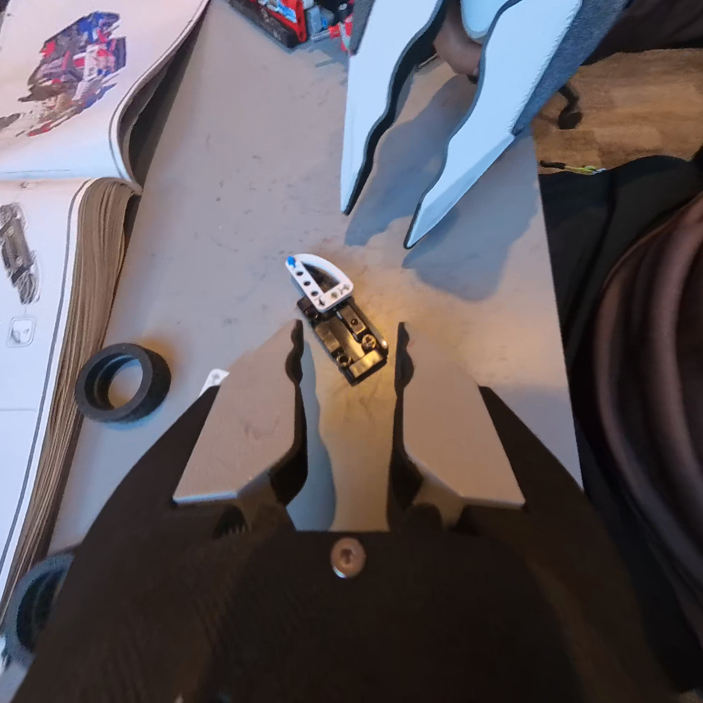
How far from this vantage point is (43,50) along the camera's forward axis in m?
0.269

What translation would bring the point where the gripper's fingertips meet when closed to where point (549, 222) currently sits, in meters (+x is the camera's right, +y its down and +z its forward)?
(0.186, -0.107, 0.125)

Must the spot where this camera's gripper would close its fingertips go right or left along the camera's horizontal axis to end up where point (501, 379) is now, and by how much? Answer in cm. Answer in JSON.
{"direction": "right", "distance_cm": 7.8}

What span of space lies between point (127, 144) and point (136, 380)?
0.161m

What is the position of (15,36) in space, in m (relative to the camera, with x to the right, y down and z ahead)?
(-0.318, -0.298, 0.278)

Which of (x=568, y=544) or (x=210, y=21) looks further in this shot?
(x=210, y=21)

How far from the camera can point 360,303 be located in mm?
172

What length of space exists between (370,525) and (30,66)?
1.502 ft

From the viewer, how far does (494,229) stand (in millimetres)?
179

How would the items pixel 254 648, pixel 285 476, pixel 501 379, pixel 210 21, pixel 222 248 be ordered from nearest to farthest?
pixel 254 648 → pixel 285 476 → pixel 501 379 → pixel 222 248 → pixel 210 21

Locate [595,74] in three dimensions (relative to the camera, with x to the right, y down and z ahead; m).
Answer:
(0.932, -1.058, 1.125)

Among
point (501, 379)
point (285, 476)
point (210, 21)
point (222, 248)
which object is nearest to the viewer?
point (285, 476)

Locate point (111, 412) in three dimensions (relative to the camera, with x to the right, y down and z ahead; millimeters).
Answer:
(-121, 31, 148)

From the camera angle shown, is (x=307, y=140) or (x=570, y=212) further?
(x=570, y=212)

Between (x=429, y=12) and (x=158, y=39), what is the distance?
0.271 m

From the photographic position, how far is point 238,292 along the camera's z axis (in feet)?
0.590

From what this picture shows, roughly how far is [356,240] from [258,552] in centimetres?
17.1

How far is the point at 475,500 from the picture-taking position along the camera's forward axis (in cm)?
6.2

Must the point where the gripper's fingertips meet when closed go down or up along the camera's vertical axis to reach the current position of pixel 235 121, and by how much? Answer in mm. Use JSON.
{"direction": "up", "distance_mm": 160}

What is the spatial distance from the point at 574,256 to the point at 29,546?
16.16 inches

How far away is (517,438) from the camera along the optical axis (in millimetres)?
76

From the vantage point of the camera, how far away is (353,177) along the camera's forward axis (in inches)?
6.05

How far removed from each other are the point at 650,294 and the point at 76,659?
28.8 centimetres

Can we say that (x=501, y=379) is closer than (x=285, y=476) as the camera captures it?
No

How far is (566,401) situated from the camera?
0.147 m

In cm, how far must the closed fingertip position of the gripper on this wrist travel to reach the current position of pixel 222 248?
10.6

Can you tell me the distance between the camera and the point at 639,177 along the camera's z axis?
0.261 meters
